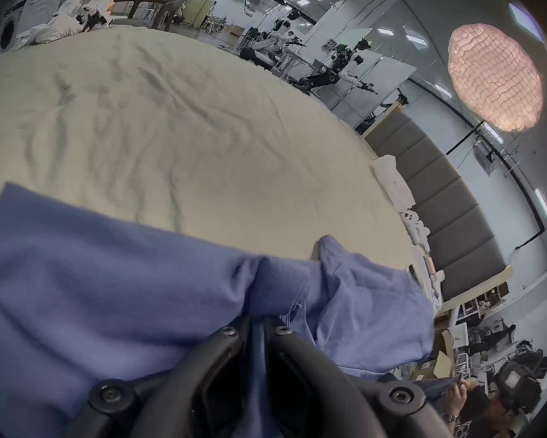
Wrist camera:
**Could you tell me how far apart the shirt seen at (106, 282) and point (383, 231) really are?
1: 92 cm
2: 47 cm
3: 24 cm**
2

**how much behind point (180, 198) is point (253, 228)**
3 cm

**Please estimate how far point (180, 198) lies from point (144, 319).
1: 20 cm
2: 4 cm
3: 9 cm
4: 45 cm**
3

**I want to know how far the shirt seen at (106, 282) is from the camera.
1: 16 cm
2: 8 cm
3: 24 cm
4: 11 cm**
2

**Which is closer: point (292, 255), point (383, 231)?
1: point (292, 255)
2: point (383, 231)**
1

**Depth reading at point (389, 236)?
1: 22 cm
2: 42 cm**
2

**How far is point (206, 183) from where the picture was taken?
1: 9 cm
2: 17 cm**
2

